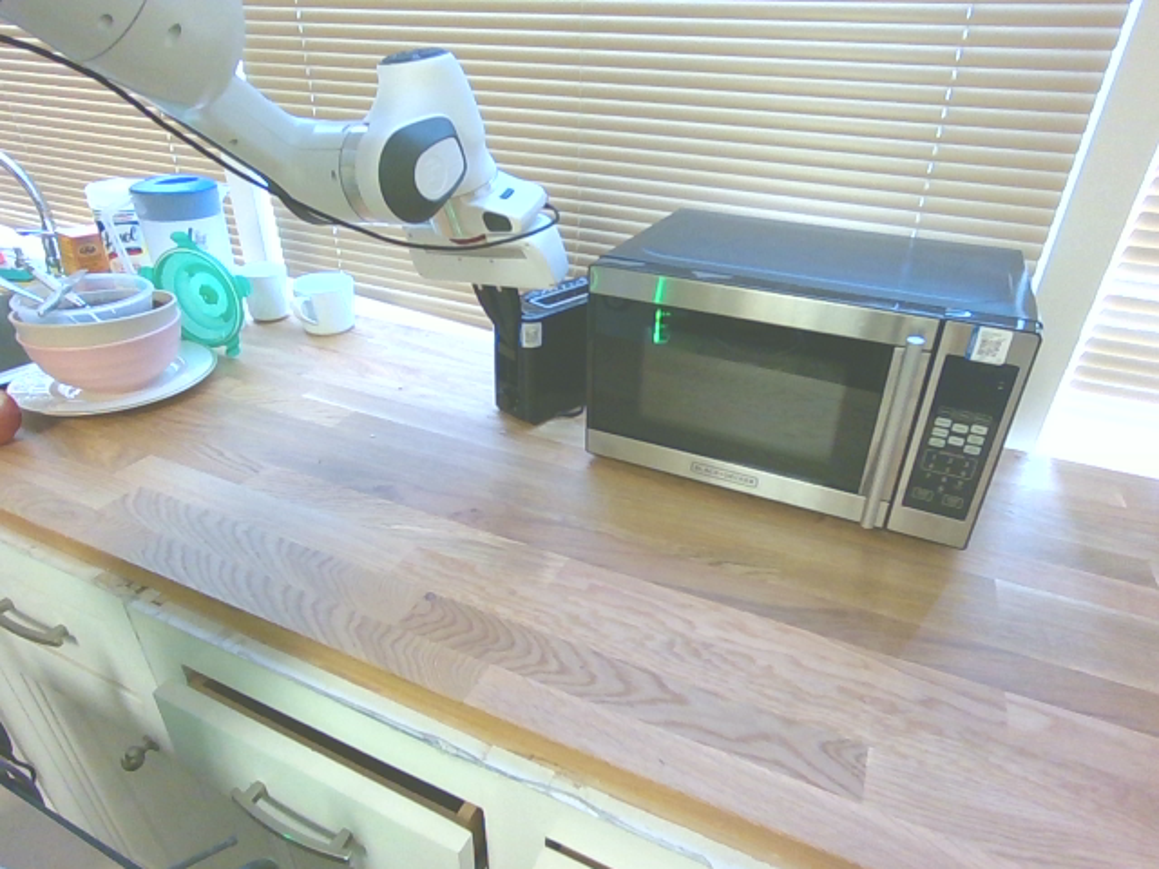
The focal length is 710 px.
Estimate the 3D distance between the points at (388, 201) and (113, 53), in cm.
23.2
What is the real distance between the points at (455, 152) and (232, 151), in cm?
19.1
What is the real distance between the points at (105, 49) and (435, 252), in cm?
41.9
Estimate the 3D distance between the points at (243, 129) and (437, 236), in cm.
24.1
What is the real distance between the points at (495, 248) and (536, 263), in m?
0.053
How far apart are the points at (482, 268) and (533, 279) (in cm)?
6.6
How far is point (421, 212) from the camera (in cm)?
65.3
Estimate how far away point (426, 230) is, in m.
0.811
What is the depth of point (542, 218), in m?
0.757
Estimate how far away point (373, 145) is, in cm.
62.0
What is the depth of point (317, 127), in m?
0.667
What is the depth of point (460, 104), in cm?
67.7
